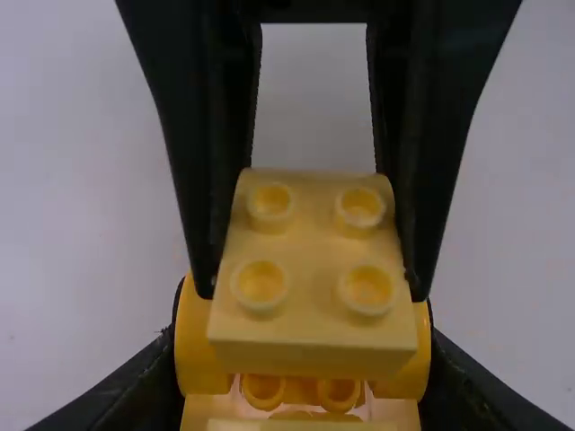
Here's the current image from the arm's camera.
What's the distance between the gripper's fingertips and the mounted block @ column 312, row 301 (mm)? That's about 42 millimetres.
